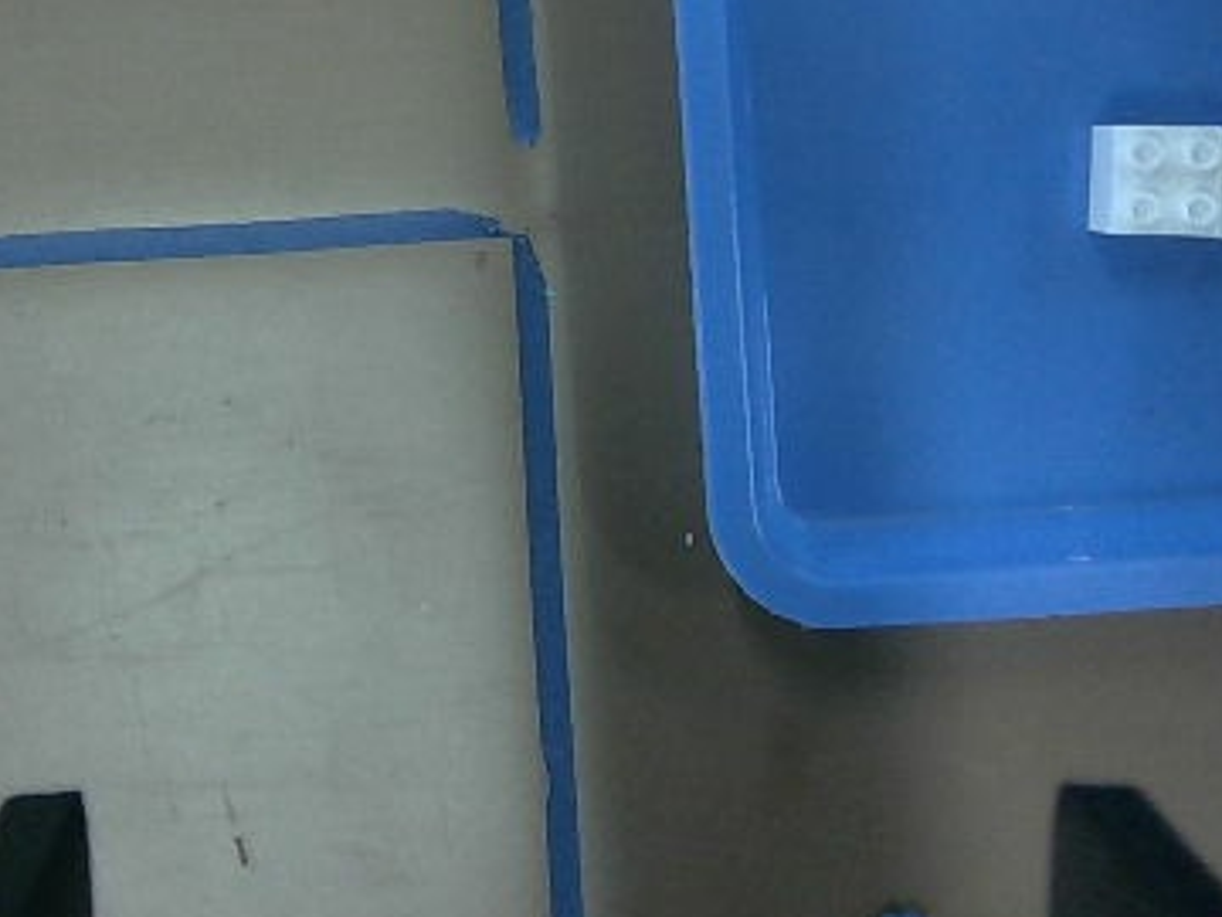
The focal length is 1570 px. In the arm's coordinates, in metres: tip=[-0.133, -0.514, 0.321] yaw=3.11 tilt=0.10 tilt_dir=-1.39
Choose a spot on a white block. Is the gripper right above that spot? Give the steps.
White block: at (1162, 181)
Spot straight below the gripper: (529, 406)
Offset right in the picture ~ 0.187 m
Offset up in the picture ~ 0.065 m
Picture right, in the arm's axes = (cos(yaw), sin(yaw)) = (cos(3.11), sin(3.11)) = (-1.000, 0.032)
Picture up, in the arm's axes = (-sin(yaw), cos(yaw)) = (-0.032, -1.000)
Move = offset right * picture right + offset up * picture up = 0.187 * (-1.000, 0.032) + 0.065 * (-0.032, -1.000) = (-0.189, -0.059) m
New position = tip + move = (-0.133, -0.514) + (-0.189, -0.059) = (-0.322, -0.573) m
Distance to move = sqrt((-0.189)**2 + (-0.059)**2) = 0.198 m
Lined up (within 0.02 m)? 0.198 >= 0.02, so no
